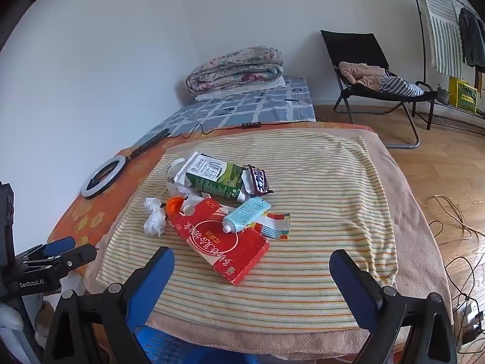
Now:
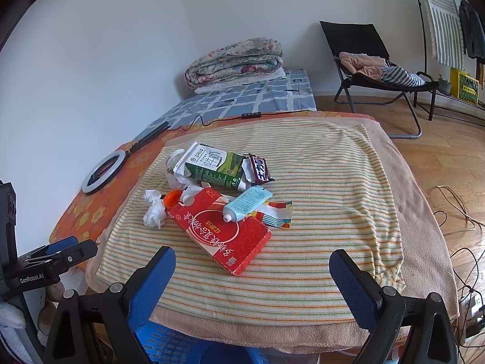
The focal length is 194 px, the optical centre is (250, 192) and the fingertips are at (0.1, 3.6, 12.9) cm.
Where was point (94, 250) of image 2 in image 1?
[93, 255]
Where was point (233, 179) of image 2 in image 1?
[232, 190]
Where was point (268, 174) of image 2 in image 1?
[267, 186]
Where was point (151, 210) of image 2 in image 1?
[152, 218]
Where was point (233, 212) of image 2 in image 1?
[233, 223]
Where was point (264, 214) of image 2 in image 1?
[262, 226]
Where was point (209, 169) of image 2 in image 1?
[209, 180]
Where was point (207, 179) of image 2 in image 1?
[207, 189]
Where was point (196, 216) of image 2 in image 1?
[196, 226]
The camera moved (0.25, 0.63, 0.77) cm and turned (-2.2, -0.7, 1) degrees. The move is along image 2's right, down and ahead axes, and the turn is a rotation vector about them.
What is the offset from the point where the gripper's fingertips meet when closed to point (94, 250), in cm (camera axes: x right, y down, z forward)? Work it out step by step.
Same point in image 1: (93, 255)
Lens distortion: too large to triangulate
Depth by eye ≈ 14.5 cm
Right of the camera ≈ -16.2 cm
Down from the camera ≈ 6.0 cm
Offset = (right, down, depth) − fingertips = (-16.2, 6.0, 14.5) − (0.1, 3.6, 12.9) = (-16.3, 2.4, 1.6) cm
Is that point where the fingertips would close? no
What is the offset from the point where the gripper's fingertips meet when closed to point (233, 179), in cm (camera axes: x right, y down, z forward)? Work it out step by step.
Same point in image 1: (232, 190)
Lens distortion: small
Corrected for the turn = (232, 190) rotated by (2.2, 0.7, -1) degrees = (234, 183)
Parallax in y = 183 − 179 = 4 px, too small to triangulate
Depth by eye ≈ 33.5 cm
Right of the camera = (x − centre x) × depth / focal length = (233 − 250) × 33.5 / 194 = -2.9 cm
Down from the camera = (y − centre y) × depth / focal length = (179 − 192) × 33.5 / 194 = -2.2 cm
Offset = (right, down, depth) − fingertips = (-2.9, -2.2, 33.5) − (0.1, 3.6, 12.9) = (-3.0, -5.8, 20.6) cm
Is that point where the fingertips would close? no
